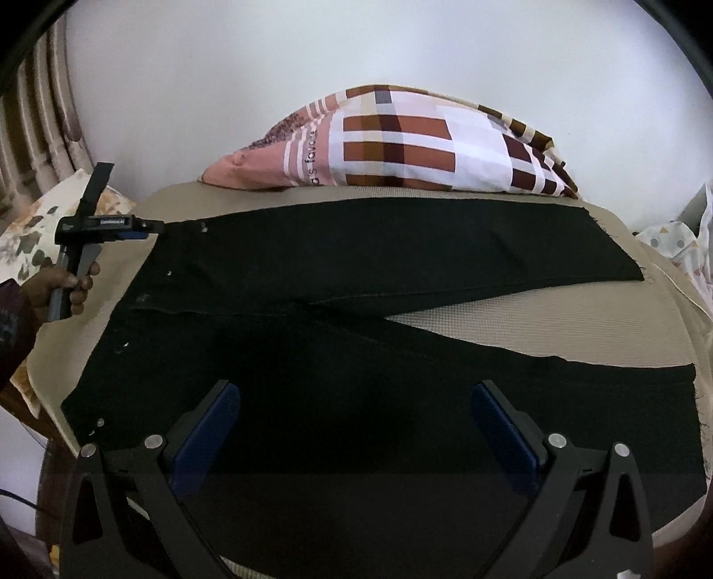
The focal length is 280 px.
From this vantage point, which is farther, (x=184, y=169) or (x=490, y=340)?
(x=184, y=169)

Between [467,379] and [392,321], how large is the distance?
0.269 ft

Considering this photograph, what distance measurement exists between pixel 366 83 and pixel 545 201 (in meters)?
0.421

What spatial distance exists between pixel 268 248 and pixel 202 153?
54.8 cm

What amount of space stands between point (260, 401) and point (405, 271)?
18.5 cm

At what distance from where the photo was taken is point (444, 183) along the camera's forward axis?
38.8cm

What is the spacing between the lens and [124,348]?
20.6 centimetres

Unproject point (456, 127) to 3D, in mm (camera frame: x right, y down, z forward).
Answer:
(167, -288, 364)

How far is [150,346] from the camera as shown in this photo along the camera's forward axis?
211 mm

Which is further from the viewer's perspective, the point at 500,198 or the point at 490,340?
the point at 500,198

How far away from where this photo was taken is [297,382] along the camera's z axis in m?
0.203

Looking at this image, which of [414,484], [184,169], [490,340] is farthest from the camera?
[184,169]

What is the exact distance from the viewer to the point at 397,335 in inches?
9.04

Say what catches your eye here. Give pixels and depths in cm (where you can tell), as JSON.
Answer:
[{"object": "floral cushion", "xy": [35, 235]}, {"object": "beige mattress", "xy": [534, 329], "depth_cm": 23.2}]

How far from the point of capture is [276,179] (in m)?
0.416

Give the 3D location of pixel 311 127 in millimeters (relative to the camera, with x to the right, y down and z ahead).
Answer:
(-76, -306, 408)

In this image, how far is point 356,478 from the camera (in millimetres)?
156

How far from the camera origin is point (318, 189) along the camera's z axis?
416 mm
